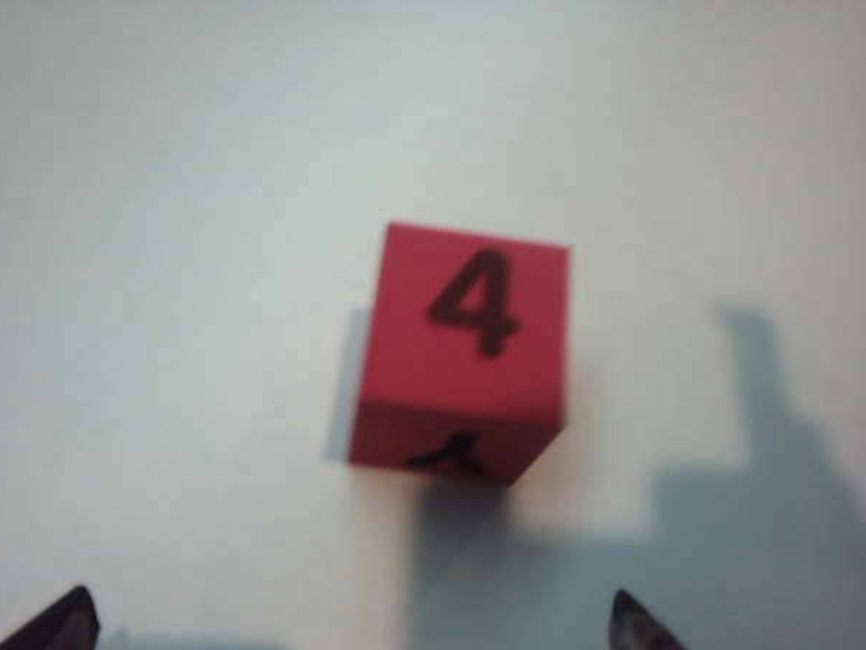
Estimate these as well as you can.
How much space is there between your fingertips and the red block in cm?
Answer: 7.3 cm.
